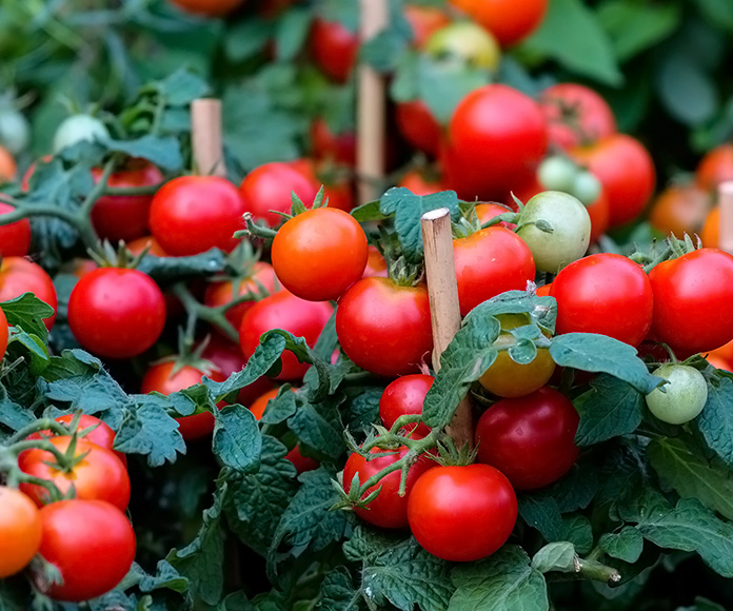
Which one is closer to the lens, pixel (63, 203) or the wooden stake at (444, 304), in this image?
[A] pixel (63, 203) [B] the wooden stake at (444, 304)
B

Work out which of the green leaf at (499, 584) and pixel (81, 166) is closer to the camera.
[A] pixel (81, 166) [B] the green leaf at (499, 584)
B

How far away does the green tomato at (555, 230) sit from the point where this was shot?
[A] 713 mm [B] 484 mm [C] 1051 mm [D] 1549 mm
B

